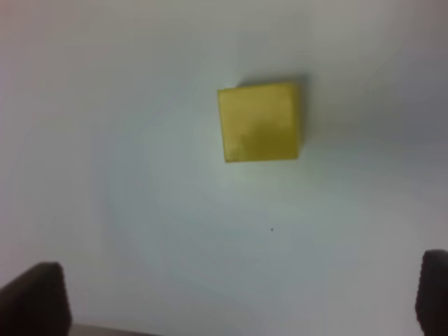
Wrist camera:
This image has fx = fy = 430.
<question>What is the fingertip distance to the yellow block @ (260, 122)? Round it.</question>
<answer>13 cm</answer>
